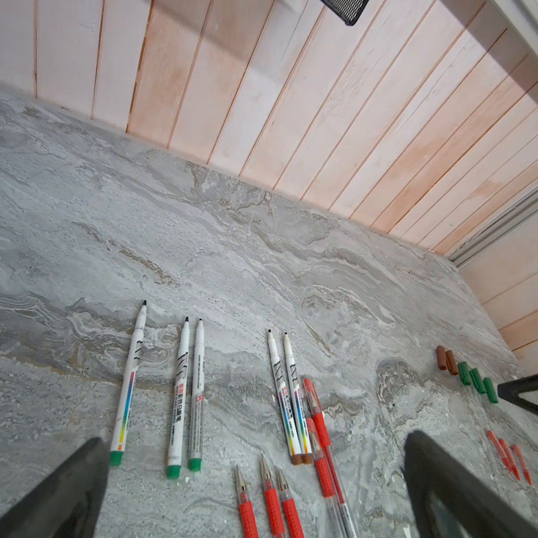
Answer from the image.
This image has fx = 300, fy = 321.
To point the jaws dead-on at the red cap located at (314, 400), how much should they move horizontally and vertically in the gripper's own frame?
Shift 2.5 inches to the right and 6.8 inches down.
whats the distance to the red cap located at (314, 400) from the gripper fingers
I'd put it at 9.9 inches.
